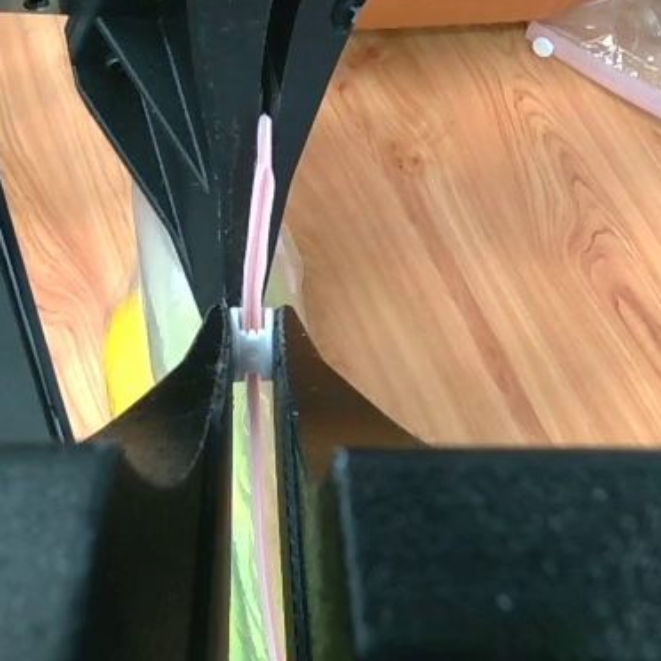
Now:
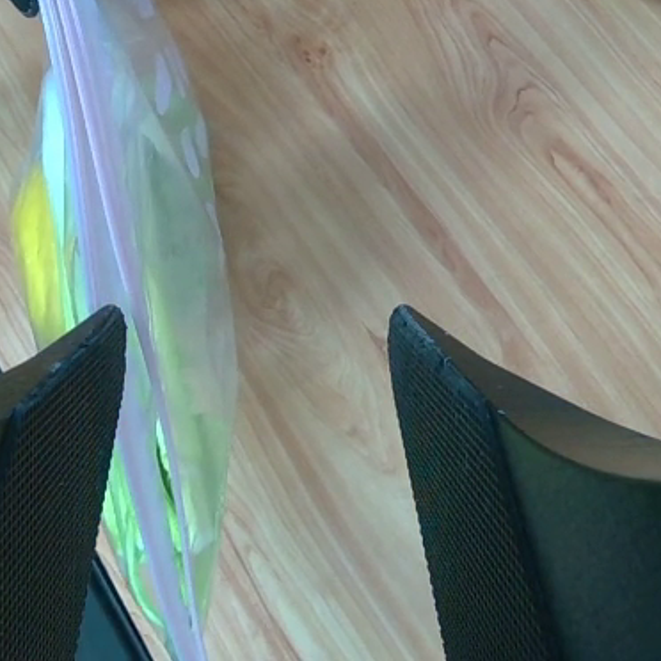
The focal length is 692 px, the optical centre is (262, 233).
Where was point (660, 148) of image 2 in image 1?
out of view
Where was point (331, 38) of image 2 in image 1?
[425, 150]
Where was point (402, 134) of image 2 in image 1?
[478, 253]
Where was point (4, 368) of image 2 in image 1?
[66, 400]
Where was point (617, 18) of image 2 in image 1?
out of view
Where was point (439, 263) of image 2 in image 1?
[494, 383]
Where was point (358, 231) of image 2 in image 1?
[421, 337]
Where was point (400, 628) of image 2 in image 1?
out of view
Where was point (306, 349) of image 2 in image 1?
hidden
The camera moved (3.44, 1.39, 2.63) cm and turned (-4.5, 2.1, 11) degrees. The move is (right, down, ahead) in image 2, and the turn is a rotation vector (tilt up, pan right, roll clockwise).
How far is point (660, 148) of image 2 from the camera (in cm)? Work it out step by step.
Same point in image 1: out of view, so can't triangulate
Depth ~ 41.7 cm
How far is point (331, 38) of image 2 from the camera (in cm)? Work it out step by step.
Same point in image 1: (425, 150)
Lens distortion: small
Corrected for the turn = (425, 150) rotated by (4.5, -2.1, -11) degrees = (377, 68)
Shift in x = 377 - 331 = 46 px
Pixels from centre = 377 - 262 = 115 px
Depth = (focal length * move right - pixels from centre * move ahead) / shift = (692 * 3.44 - 115 * 2.63) / 46 = (2380.48 - 302.45) / 46 = 2078.03 / 46 = 45.2 cm
